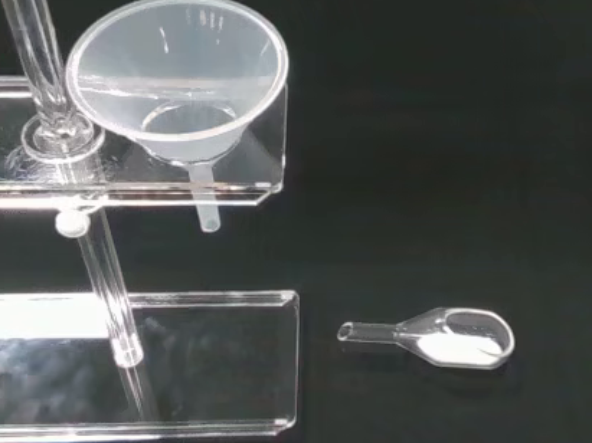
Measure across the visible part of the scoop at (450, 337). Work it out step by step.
Real size ≈ 10.7 cm
Edges: (339, 330), (514, 341)
Size in pixels = √((514 - 339)² + (341 - 330)²) = 175 px
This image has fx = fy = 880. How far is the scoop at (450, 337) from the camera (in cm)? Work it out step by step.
Distance from the camera = focal length × real size / size in pixels = 880 × 10.7 / 175 = 53.8 cm
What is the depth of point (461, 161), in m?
0.663
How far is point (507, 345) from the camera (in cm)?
53.0
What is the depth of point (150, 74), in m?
0.406
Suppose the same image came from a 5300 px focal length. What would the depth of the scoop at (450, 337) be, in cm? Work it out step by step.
Distance from the camera = focal length × real size / size in pixels = 5300 × 10.7 / 175 = 324.1 cm
